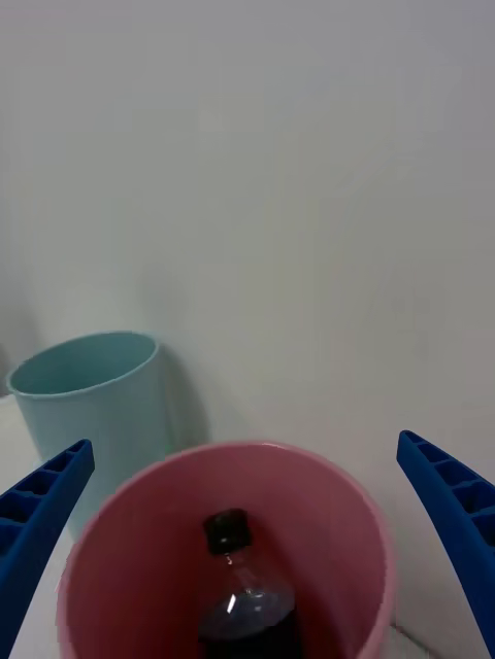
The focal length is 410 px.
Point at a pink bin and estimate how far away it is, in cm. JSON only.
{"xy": [341, 515], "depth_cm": 24.1}
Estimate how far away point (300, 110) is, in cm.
26.9
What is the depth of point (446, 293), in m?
0.242
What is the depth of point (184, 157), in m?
0.368
